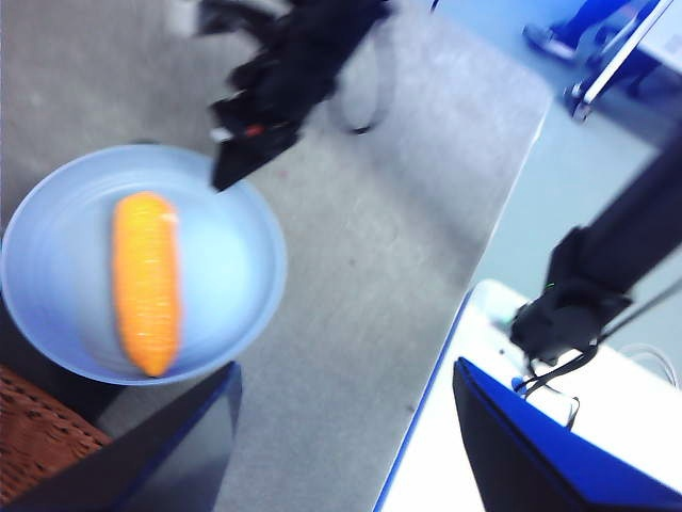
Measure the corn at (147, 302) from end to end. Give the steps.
Real span ≈ 16.6 cm
Edges: (141, 192), (151, 375)
Span in the image = √((151 - 141)² + (375 - 192)²) = 183 px
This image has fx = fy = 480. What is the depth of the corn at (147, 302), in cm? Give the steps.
Depth = focal length · real span / span in the image = 480 · 16.6 / 183 = 43.5 cm
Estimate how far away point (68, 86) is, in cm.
54.7
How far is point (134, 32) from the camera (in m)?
0.617
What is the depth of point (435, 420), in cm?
46.9
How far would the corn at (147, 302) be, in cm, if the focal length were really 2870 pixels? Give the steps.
Depth = focal length · real span / span in the image = 2870 · 16.6 / 183 = 260.3 cm
